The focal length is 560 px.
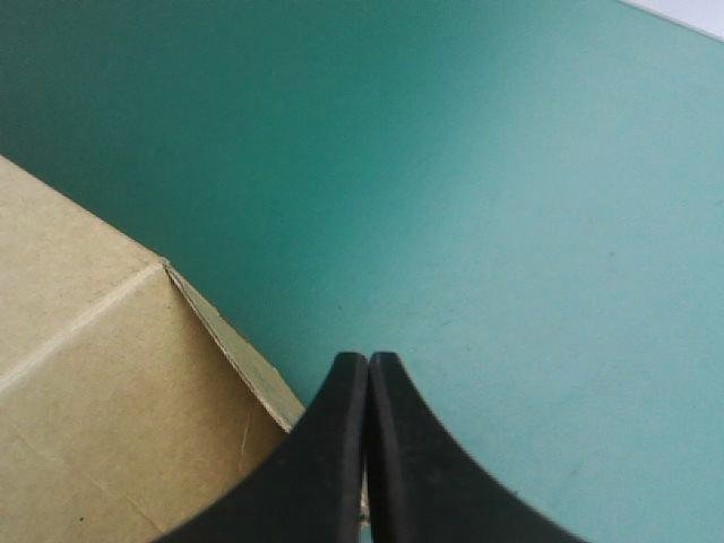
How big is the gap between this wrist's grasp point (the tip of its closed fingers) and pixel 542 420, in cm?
26.5

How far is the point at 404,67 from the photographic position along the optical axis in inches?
18.29

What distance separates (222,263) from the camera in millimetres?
413

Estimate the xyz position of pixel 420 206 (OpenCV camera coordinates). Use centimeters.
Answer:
(4.4, -2.9, 41.6)

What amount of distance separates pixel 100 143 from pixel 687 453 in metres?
0.475

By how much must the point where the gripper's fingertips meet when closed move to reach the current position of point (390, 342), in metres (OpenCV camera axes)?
(0.019, 0.034, 0.258)

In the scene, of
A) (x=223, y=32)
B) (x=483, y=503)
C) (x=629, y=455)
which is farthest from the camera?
(x=223, y=32)

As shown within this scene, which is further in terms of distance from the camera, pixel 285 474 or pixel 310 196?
pixel 310 196

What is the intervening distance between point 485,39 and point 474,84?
0.151 ft

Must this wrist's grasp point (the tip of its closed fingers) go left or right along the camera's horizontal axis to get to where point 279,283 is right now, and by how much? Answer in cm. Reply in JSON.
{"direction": "left", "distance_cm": 6.0}

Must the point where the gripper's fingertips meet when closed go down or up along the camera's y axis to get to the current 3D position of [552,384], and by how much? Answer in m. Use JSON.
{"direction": "down", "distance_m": 0.056}

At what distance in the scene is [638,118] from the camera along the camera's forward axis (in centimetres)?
42.6

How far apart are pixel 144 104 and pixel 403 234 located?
0.813ft

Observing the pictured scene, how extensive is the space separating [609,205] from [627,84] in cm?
10.8

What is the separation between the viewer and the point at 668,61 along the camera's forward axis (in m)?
0.443

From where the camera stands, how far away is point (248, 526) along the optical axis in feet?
0.201

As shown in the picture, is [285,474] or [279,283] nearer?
[285,474]

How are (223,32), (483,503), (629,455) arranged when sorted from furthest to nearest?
1. (223,32)
2. (629,455)
3. (483,503)

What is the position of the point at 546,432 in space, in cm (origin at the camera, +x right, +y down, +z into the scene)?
(11.5, 11.6, 34.7)

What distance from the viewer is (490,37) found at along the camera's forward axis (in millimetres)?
467

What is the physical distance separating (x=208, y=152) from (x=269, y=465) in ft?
1.320

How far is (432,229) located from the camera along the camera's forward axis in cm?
40.8

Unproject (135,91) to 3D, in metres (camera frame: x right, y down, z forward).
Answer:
(-0.192, -0.131, 0.478)

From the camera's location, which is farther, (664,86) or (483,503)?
(664,86)

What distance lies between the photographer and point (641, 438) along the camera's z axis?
342 mm

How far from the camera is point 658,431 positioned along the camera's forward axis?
13.47 inches

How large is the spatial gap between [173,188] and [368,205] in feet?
0.506
